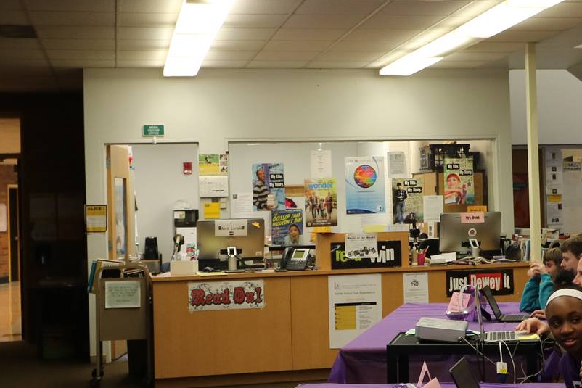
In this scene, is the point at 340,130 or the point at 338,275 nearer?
the point at 338,275

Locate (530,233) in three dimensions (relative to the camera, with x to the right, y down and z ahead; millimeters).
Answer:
(2450, 401, 9371)

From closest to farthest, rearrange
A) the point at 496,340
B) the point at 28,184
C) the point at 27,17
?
1. the point at 496,340
2. the point at 27,17
3. the point at 28,184

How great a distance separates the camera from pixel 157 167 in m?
12.7

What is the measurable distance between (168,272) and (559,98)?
6.26 meters

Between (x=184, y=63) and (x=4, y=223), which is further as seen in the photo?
(x=4, y=223)

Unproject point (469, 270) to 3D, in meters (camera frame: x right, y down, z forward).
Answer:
(1.58, 0.68, 8.17)

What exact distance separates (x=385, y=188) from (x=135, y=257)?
318cm

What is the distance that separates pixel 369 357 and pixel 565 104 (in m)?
8.73

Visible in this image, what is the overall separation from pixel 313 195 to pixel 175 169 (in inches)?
100

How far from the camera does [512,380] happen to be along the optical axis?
14.6 feet

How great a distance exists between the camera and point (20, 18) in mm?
7580

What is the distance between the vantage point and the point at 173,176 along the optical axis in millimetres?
12802

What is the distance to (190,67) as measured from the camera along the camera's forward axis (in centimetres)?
965

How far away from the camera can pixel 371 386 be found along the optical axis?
3.42 meters

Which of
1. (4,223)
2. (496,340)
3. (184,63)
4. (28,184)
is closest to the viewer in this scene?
(496,340)

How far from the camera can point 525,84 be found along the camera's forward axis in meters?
12.3

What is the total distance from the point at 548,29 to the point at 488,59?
1663 millimetres

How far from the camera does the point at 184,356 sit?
7956 mm

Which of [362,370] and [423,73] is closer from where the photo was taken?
[362,370]

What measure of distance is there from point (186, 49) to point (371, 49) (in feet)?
5.85

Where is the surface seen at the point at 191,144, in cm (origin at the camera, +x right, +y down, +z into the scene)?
(-113, -57, 1095)

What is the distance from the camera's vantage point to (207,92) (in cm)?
1026
